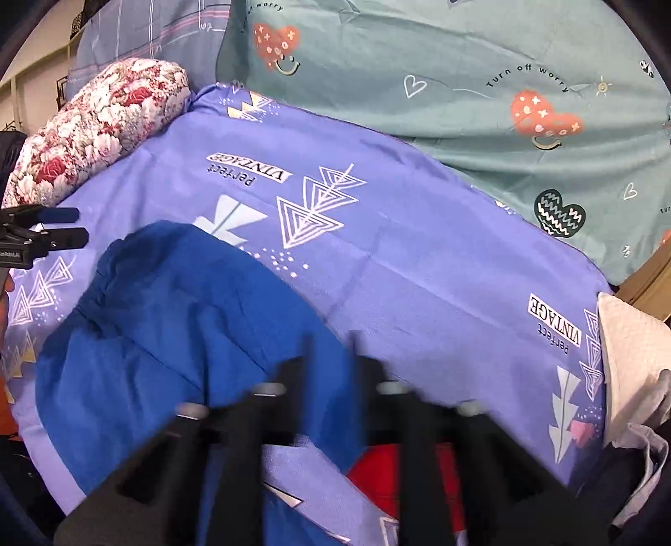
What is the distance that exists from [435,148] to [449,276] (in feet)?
0.93

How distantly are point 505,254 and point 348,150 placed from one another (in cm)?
34.7

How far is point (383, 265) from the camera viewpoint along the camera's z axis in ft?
1.09

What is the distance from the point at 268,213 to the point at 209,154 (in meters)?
0.20

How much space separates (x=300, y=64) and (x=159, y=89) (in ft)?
1.18

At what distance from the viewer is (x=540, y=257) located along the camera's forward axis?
36.8 centimetres

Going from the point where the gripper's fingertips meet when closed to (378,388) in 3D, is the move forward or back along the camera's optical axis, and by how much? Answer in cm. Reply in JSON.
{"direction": "back", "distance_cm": 4.6}

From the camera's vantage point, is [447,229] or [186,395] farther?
[447,229]

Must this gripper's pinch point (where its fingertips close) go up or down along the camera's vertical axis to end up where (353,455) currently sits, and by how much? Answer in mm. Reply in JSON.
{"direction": "down", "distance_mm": 111}

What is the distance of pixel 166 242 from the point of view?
0.26m

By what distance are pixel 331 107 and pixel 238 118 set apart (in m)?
0.21

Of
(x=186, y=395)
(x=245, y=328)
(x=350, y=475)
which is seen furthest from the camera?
(x=245, y=328)

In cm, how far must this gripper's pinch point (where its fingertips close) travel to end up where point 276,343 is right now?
13.4

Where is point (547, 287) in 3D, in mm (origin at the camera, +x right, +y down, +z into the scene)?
(389, 25, 346)

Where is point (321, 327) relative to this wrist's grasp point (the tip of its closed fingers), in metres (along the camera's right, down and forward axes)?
(-0.012, 0.016, 0.121)

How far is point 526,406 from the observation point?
243 mm

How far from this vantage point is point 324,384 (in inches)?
8.68

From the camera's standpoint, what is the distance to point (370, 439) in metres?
0.07

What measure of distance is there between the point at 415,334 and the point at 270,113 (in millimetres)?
550

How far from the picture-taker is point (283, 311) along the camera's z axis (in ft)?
0.82

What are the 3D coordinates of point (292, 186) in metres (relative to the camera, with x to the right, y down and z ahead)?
(-0.062, -0.137, 0.386)

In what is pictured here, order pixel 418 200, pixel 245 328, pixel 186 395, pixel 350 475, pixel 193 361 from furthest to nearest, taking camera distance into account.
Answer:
pixel 418 200
pixel 245 328
pixel 193 361
pixel 186 395
pixel 350 475

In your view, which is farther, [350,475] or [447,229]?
[447,229]

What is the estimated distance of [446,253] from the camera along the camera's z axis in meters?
0.35

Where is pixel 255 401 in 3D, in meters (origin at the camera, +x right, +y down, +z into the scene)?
(-0.025, 0.041, 0.074)

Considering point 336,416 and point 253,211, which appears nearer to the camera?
point 336,416

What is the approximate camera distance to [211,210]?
347mm
